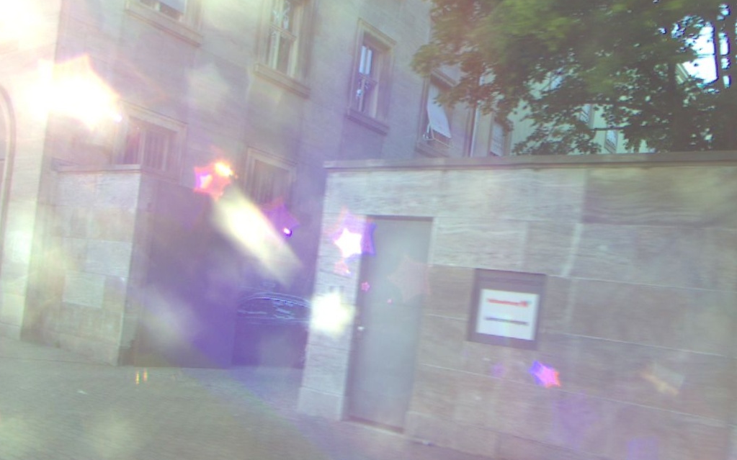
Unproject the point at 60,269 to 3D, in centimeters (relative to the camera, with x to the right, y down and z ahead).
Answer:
(-547, 71, 1310)

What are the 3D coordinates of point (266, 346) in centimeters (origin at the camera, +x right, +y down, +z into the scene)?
(-206, 229, 1440)

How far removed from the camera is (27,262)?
13.2m

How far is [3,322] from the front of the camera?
1342 cm

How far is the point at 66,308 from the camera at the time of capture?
42.1 ft

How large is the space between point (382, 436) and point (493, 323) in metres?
1.80

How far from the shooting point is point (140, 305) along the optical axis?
11.9 meters

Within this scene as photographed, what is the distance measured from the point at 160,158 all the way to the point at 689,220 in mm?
14302

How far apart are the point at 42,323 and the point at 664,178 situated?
11.1 metres

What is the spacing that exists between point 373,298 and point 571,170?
111 inches

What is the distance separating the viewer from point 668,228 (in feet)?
21.5

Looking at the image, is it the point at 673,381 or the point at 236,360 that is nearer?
the point at 673,381

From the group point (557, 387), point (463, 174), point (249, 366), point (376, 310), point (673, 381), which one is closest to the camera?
point (673, 381)

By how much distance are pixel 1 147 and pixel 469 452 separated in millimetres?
11739

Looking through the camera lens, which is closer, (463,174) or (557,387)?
(557,387)

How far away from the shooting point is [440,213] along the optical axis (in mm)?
8191

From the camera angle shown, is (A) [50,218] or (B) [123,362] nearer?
(B) [123,362]

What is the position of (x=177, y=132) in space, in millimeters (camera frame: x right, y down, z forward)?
(-3927, -1894, 15441)

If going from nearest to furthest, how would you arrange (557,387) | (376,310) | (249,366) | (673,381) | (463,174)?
(673,381) → (557,387) → (463,174) → (376,310) → (249,366)

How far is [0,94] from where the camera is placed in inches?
570

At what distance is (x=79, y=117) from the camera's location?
13.8 m

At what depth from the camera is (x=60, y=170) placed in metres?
13.4

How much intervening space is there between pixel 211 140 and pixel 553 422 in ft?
37.0
